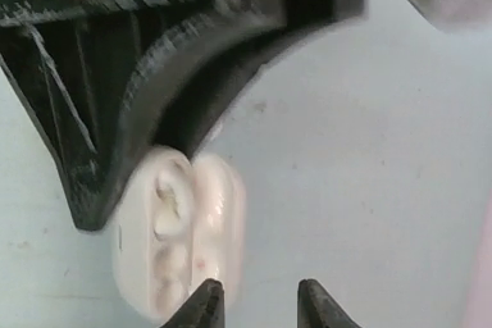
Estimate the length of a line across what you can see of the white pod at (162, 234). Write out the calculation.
Real size ≈ 4.8 cm
Edges: (112, 231), (243, 240)
Apparent size = √((243 − 112)² + (240 − 231)²) = 131 px
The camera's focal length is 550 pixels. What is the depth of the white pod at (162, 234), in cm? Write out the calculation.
Distance from the camera = focal length × real size / apparent size = 550 × 4.8 / 131 = 20.2 cm
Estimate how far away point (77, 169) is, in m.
0.20
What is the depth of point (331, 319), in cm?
10.7
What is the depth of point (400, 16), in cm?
58.7
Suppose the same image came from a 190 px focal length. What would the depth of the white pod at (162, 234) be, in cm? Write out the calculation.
Distance from the camera = focal length × real size / apparent size = 190 × 4.8 / 131 = 7.0 cm
